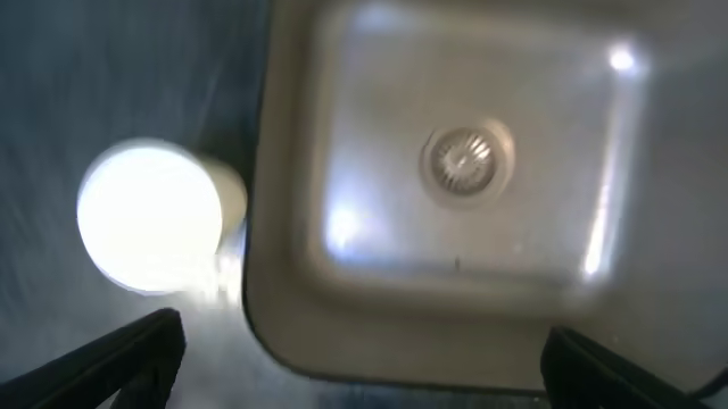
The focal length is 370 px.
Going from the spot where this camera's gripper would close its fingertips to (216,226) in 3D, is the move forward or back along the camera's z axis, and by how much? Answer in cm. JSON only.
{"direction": "forward", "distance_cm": 10.1}

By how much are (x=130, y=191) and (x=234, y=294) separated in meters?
0.117

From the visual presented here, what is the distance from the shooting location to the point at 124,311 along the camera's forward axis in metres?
0.279

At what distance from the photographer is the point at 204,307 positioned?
280mm

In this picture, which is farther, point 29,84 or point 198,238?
point 29,84

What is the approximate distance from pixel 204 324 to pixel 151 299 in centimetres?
4.4

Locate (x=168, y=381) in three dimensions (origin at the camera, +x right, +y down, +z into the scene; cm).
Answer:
(-4.8, 4.3, 9.2)

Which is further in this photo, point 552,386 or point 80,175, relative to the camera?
point 80,175

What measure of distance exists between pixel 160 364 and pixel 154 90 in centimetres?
23.0

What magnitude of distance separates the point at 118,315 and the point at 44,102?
0.527ft

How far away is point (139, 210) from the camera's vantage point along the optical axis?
0.194 m

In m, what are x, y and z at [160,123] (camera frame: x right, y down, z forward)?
(-0.142, -0.060, 0.262)

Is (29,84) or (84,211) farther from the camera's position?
(29,84)

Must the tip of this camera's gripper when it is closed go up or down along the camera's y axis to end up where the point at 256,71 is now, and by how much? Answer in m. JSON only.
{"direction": "up", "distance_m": 0.127}

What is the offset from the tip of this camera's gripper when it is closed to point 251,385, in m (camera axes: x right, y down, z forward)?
(-0.086, 0.108, 0.189)

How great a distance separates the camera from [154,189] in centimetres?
19.2

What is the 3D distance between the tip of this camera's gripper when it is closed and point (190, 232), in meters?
0.135

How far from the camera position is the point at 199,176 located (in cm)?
19.3

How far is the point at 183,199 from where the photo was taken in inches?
7.65

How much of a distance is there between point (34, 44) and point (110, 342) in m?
0.281

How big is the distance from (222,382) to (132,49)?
0.251 metres

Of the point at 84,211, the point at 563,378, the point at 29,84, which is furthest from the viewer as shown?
the point at 29,84

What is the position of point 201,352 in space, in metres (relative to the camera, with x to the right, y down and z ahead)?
(-0.123, 0.111, 0.284)

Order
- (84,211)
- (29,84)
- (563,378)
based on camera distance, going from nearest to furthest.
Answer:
(563,378) < (84,211) < (29,84)

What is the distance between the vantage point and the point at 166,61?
255mm

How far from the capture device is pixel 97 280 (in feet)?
0.904

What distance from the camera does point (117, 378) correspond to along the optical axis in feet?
0.237
